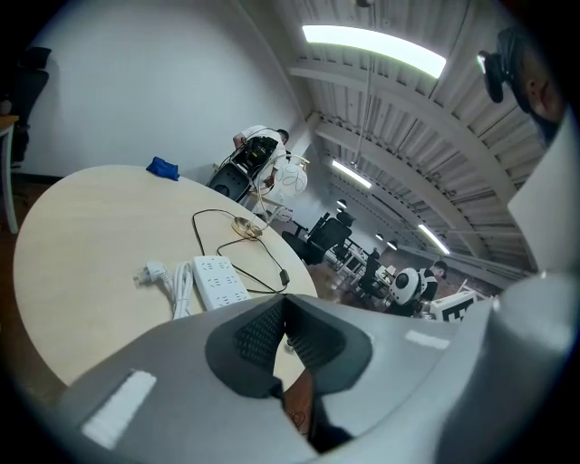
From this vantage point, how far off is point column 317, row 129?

2.54 m

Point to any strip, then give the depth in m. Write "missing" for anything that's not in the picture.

column 217, row 281, 0.24 m

